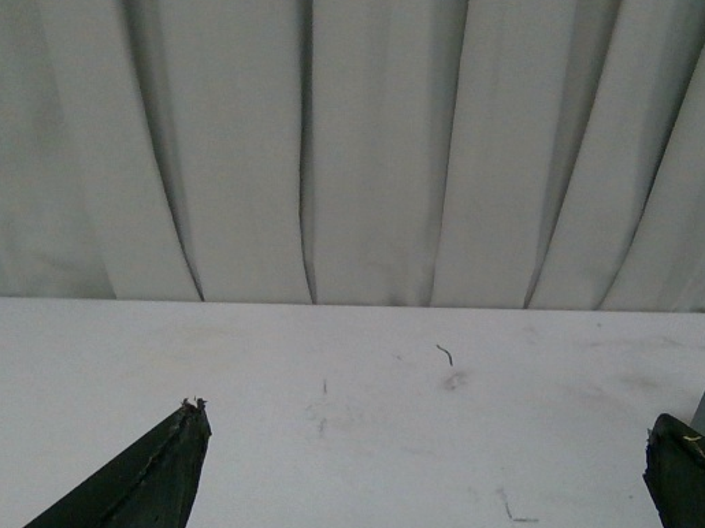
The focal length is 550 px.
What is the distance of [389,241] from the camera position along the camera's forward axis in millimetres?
557

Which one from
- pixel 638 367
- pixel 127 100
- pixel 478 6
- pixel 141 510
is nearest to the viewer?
pixel 141 510

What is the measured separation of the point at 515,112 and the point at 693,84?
5.98 inches

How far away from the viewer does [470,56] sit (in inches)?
17.80

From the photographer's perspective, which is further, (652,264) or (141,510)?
(652,264)

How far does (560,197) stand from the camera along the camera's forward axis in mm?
534

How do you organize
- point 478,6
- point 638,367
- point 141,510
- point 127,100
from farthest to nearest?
point 638,367
point 127,100
point 478,6
point 141,510

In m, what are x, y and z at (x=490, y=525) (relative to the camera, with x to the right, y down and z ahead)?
(0.097, 0.184, 0.369)

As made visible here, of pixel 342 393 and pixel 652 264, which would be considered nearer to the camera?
pixel 342 393

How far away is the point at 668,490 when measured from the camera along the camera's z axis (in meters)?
0.087

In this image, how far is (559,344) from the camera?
558 mm

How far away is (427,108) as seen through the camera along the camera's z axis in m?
0.476

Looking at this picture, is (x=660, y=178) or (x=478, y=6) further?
(x=660, y=178)

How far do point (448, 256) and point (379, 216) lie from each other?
86 millimetres

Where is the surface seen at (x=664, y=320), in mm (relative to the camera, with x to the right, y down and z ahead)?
(352, 64, 599)

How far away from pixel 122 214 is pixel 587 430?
18.72 inches

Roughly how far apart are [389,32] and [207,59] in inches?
5.94

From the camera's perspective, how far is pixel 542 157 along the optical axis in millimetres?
497

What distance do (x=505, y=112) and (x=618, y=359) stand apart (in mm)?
272

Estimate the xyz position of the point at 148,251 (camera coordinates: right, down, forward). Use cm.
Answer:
(-21.0, -1.3, 57.0)

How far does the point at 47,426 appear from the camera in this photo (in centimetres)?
45.2

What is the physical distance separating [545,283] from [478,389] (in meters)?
0.164

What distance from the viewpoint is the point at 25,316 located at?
594 millimetres
